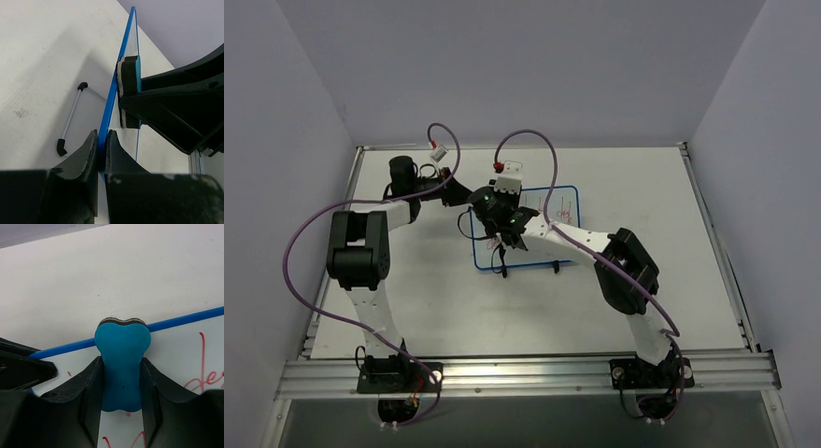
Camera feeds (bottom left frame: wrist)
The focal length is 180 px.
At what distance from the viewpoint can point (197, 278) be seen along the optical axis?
30.7 cm

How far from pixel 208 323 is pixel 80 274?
0.28 m

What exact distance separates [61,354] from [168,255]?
0.28 metres

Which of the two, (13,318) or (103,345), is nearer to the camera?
(103,345)

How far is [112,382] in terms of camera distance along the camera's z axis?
130 mm

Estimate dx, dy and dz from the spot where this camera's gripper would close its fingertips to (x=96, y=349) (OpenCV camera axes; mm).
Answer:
(-18, -8, 0)

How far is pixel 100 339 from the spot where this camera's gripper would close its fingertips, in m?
0.03

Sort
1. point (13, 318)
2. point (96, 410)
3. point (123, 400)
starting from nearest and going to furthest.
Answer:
1. point (96, 410)
2. point (123, 400)
3. point (13, 318)

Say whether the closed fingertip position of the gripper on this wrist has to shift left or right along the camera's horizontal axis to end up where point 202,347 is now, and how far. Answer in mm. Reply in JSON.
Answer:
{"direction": "right", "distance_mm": 66}

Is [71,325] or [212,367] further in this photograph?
[71,325]

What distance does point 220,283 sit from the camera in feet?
0.97

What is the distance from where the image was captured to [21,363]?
14.4 centimetres

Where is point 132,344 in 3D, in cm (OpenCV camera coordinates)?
(1.4, 0.5, 12.1)

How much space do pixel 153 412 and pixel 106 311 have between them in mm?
254

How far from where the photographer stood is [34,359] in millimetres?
150

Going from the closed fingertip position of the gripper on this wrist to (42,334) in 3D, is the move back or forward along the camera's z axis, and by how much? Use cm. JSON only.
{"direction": "forward", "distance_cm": 18.1}

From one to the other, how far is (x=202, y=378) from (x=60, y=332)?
245 millimetres

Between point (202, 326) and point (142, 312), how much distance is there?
0.581 ft

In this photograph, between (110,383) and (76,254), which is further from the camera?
(76,254)

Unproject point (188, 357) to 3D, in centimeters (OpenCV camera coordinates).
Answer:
(6.2, 1.8, 14.5)

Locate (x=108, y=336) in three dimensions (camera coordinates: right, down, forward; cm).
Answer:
(-0.2, 0.0, 12.1)

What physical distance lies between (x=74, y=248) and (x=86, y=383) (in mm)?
362

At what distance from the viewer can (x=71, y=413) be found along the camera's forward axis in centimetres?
5.9

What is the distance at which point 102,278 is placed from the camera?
0.34 metres

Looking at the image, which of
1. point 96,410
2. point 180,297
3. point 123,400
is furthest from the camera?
point 180,297

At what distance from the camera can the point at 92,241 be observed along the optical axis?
1.242 ft

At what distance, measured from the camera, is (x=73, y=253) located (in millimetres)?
378
